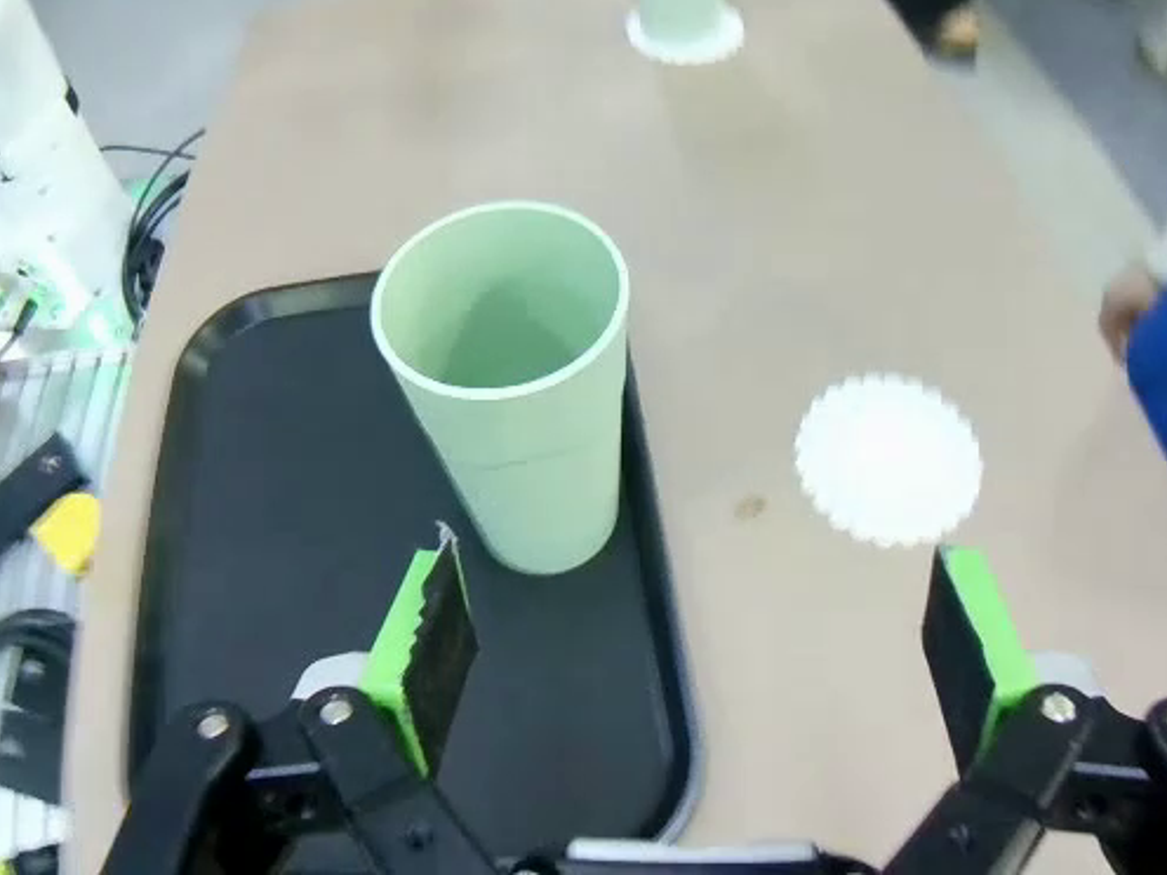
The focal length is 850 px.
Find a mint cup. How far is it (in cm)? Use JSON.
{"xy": [497, 309], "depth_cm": 33.5}
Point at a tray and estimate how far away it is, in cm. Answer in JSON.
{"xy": [304, 485], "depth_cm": 40.0}
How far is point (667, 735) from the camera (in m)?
0.328
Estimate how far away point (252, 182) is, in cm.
55.6
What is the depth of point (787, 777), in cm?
32.4
